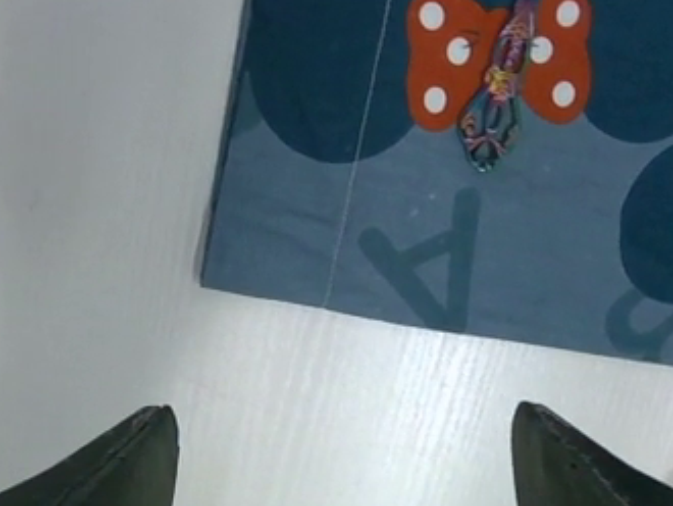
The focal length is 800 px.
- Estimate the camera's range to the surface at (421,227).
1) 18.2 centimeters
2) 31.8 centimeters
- 2
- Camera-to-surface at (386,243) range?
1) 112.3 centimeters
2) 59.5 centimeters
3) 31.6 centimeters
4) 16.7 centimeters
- 3
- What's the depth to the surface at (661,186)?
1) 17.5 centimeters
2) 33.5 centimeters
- 2
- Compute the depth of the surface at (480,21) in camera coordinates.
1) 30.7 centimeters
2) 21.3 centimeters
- 1
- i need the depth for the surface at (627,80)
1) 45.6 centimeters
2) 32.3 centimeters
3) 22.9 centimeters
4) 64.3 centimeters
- 2
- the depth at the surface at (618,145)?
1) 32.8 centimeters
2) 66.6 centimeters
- 1
